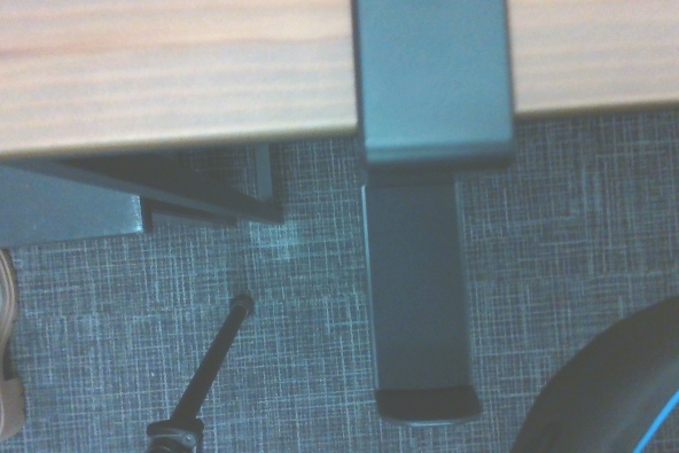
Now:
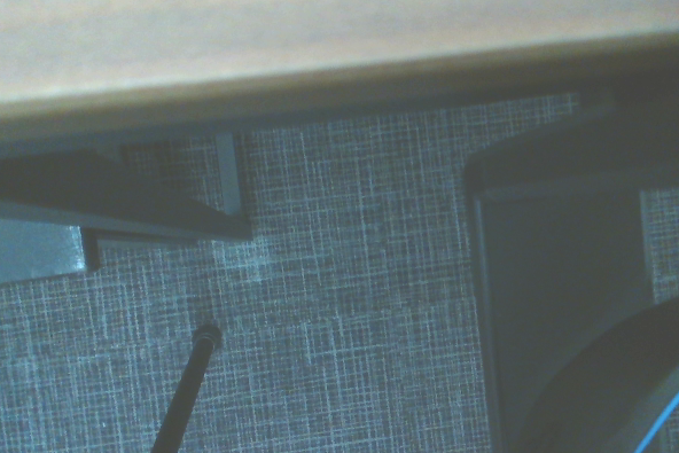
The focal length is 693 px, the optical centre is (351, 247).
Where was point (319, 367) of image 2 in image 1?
[337, 336]
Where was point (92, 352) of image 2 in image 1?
[145, 313]
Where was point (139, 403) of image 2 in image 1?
[182, 357]
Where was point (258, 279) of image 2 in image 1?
[287, 257]
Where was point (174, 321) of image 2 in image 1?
[215, 290]
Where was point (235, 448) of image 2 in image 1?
[262, 401]
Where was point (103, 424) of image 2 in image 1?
[152, 374]
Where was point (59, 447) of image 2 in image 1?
[114, 392]
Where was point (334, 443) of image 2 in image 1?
[347, 402]
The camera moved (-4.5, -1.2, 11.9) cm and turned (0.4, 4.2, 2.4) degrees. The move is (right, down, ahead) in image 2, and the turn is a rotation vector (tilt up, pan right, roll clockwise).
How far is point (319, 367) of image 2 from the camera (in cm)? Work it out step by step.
Match in image 1: (337, 336)
Lens distortion: small
Corrected for the turn = (337, 336) rotated by (-0.4, -4.2, -2.4) degrees = (290, 343)
Shift in x = 290 − 319 = -29 px
Pixels from centre = 290 − 351 = -61 px
Depth = (focal length × move right − pixels from centre × move ahead) ÷ shift = (693 × (-4.5) − (-61) × 11.9) ÷ (-29) = (-3118.5 − (-725.9)) ÷ (-29) = -2392.6 ÷ (-29) = 82.5 cm
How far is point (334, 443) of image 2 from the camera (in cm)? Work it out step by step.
Match in image 1: (347, 402)
Lens distortion: small
Corrected for the turn = (347, 402) rotated by (-0.4, -4.2, -2.4) degrees = (303, 409)
Shift in y = 409 − 443 = -34 px
Pixels from centre = 409 − 247 = 162 px
Depth = (focal length × move down − pixels from centre × move ahead) ÷ shift = (693 × (-1.2) − 162 × 11.9) ÷ (-34) = (-831.6 − 1927.8) ÷ (-34) = -2759.4 ÷ (-34) = 81.2 cm
